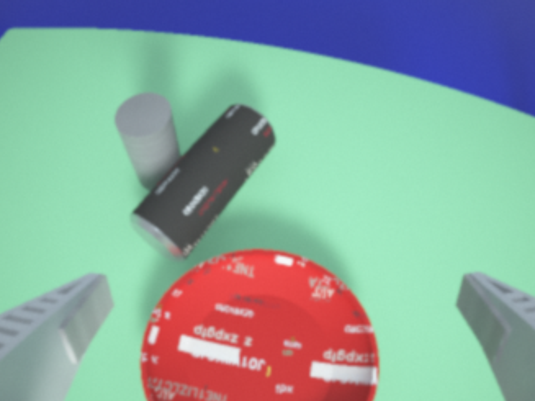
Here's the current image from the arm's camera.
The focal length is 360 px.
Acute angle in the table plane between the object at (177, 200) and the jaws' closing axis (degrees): 59°
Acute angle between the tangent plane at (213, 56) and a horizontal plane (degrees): 0°
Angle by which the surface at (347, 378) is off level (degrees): 29°
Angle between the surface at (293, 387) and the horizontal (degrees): 0°
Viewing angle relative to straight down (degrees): 28°
